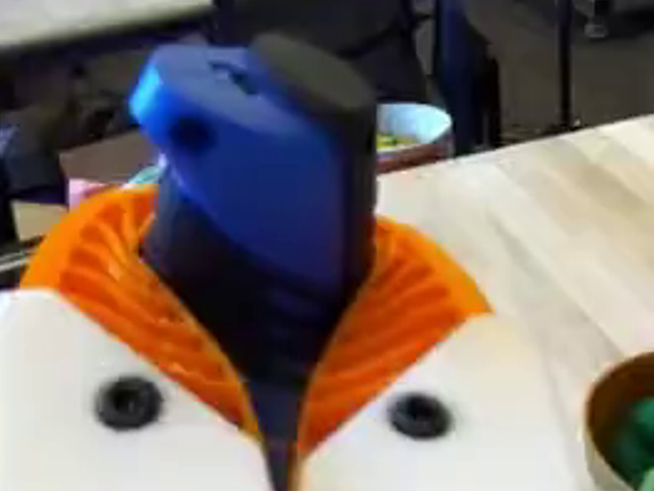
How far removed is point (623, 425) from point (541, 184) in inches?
17.99

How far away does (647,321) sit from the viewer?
741mm

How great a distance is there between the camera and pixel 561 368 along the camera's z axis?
70.5 cm

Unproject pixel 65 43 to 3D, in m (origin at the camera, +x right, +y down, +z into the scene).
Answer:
(-0.637, -0.491, 2.137)

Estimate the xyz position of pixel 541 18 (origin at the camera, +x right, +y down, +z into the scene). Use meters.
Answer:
(1.007, -1.074, 4.272)

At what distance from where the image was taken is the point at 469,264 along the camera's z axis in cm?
84.0

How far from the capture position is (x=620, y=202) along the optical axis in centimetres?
90.8

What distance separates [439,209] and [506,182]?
89 mm

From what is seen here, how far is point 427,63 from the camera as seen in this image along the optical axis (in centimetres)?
253.7

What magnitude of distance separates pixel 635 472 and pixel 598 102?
10.019 feet

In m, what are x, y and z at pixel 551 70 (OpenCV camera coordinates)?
(0.899, -0.707, 3.668)

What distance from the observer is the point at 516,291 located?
0.797m

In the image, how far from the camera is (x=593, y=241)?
85.0 cm

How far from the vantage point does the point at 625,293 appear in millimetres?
777

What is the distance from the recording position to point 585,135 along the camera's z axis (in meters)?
1.043
